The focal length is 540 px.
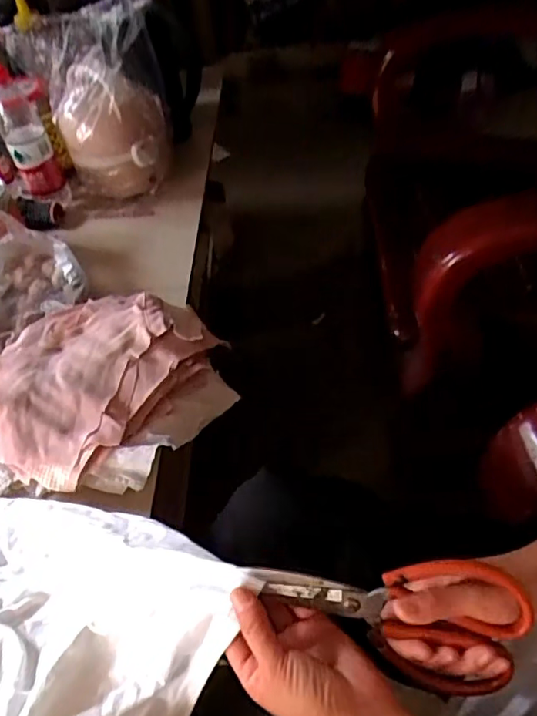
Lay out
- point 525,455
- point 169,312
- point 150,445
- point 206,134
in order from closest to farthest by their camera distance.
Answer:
1. point 525,455
2. point 150,445
3. point 169,312
4. point 206,134

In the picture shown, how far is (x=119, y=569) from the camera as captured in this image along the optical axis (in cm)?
46.9

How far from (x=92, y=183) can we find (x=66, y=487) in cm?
55.5

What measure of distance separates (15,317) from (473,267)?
575mm

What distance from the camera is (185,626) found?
409 millimetres

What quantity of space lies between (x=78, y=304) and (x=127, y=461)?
241 mm

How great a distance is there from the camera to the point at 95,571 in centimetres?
48.5

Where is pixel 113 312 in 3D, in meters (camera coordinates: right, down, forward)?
(-0.186, -0.055, 0.658)

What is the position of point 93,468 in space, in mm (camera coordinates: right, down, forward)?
(-176, 111, 548)

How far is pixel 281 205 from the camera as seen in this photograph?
155.8 cm

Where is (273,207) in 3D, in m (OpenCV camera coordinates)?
(0.014, -0.433, 1.573)

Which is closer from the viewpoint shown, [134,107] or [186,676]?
[186,676]

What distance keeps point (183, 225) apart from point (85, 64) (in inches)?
10.25

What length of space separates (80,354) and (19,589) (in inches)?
9.73

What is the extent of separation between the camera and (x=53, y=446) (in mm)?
552

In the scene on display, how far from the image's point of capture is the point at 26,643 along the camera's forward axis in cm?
46.7

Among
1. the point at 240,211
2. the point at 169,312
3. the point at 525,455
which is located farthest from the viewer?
the point at 240,211

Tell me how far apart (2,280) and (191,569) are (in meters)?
0.47

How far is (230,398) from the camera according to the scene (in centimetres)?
65.2

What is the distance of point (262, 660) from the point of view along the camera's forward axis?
0.36m

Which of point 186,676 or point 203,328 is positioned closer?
point 186,676

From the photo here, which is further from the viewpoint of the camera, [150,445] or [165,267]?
[165,267]

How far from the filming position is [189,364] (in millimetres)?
634
